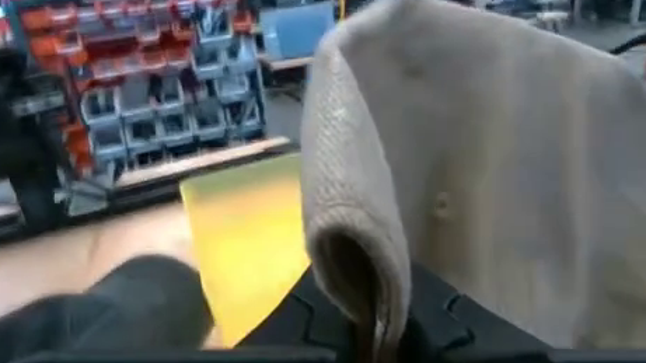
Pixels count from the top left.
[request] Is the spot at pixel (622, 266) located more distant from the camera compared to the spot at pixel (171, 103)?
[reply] no
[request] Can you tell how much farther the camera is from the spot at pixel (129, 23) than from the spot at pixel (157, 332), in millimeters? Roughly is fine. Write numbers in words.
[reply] one thousand eight hundred eight millimetres
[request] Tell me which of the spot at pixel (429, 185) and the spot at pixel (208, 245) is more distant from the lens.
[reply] the spot at pixel (208, 245)
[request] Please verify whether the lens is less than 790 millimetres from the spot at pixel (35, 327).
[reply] yes
